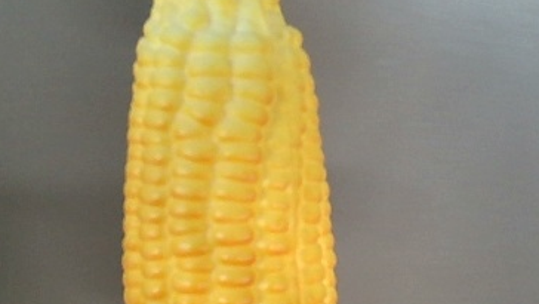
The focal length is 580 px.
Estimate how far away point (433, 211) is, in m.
0.270
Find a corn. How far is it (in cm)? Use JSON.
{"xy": [228, 258], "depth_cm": 10.1}
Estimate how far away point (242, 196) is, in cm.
10.0
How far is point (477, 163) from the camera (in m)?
0.260
